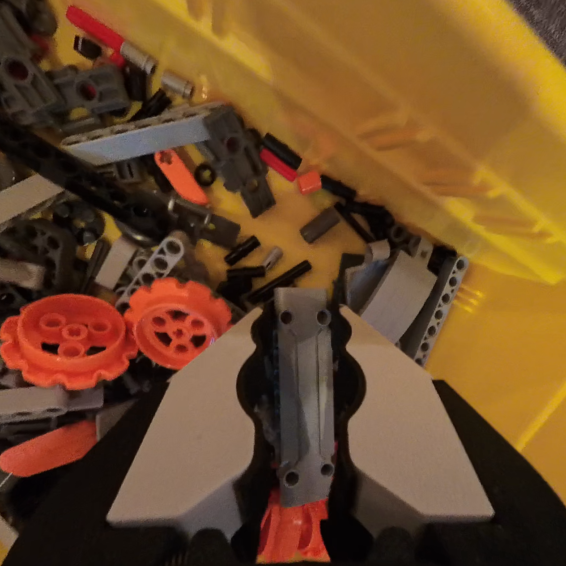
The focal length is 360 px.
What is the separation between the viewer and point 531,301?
13.2cm

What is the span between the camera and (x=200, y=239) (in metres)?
0.147

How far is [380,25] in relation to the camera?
6.6 centimetres

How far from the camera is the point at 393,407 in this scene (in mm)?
81

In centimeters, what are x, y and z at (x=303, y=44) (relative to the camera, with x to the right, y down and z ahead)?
(0.5, -4.7, 8.2)

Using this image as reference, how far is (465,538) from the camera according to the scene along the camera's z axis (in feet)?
0.171

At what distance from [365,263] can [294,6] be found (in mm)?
93

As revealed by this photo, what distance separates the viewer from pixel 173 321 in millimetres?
125

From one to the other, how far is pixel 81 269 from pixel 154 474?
9.6 centimetres

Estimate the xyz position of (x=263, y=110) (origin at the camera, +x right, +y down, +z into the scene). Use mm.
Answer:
(-5, -52, 125)

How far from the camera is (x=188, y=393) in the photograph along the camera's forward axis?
0.293 feet

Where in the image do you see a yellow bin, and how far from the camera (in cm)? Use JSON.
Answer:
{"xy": [458, 107], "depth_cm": 7.2}

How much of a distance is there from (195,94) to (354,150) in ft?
0.207

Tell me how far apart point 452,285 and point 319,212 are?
70 millimetres

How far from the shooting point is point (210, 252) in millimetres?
152
